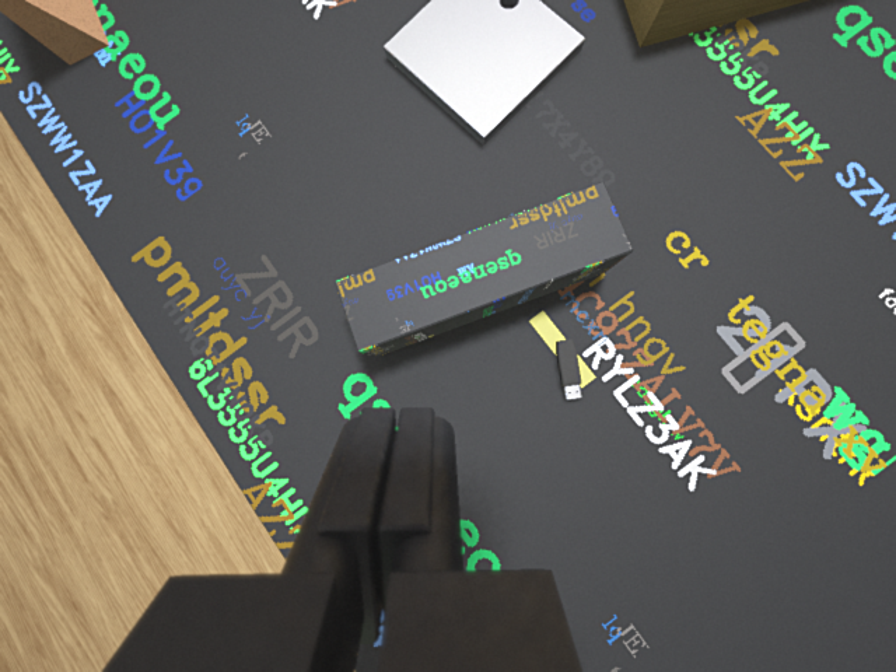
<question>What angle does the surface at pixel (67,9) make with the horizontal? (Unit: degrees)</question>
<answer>69</answer>
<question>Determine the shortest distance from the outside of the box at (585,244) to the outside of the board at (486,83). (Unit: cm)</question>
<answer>5.9</answer>
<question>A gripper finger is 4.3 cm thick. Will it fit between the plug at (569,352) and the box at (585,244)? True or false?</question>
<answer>False.</answer>
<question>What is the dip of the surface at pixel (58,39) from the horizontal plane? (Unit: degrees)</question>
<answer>90</answer>
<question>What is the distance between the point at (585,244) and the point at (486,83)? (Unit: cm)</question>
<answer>11.9</answer>
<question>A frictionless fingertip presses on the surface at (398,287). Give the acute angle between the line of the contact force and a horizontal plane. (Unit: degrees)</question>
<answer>90</answer>
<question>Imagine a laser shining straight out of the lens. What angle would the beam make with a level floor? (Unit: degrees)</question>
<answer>83</answer>
